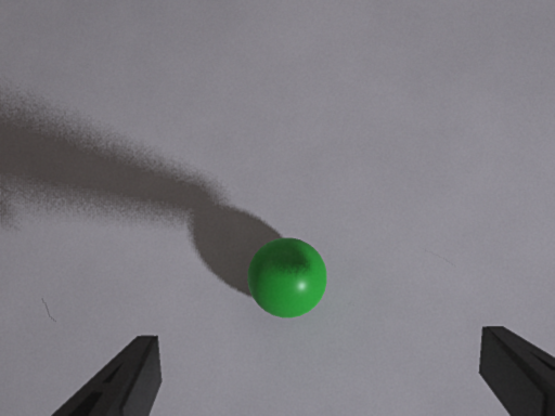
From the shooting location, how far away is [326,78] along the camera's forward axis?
0.752ft

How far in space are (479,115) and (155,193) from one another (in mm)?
147

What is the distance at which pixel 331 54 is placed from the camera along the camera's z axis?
0.233 m

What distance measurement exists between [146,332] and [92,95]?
11.6cm

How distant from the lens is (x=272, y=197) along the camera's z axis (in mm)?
211

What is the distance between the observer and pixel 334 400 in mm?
183

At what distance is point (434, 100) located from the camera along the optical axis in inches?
8.73

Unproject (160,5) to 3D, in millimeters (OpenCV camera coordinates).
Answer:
(-59, -102, 250)

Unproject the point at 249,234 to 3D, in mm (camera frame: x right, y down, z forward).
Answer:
(-12, 11, 206)

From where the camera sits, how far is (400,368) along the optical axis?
18.5 centimetres

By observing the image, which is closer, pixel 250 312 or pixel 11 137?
pixel 250 312

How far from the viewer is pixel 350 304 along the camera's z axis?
19.4cm

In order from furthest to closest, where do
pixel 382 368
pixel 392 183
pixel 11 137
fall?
pixel 11 137, pixel 392 183, pixel 382 368

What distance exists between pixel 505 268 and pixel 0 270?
0.681ft

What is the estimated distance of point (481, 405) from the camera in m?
0.179

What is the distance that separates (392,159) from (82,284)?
5.55 inches

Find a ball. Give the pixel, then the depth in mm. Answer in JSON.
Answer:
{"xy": [287, 277], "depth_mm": 169}

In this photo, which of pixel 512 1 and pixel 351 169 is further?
pixel 512 1
